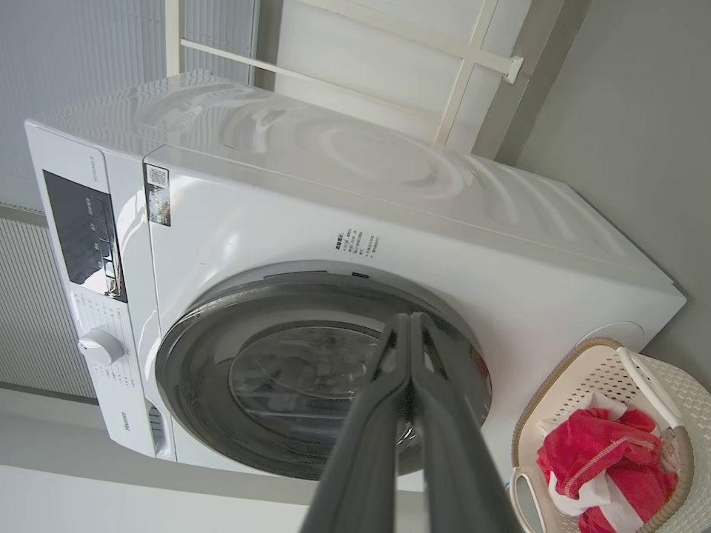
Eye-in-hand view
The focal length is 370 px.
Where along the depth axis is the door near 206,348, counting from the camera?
Roughly 49.1 centimetres.
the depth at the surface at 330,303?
Roughly 44.1 centimetres.
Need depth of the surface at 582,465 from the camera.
Roughly 41.6 centimetres.
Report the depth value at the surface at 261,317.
Roughly 46.3 centimetres.
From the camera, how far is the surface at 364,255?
Roughly 43.9 centimetres.
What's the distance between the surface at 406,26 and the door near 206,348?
Roughly 116.6 centimetres.
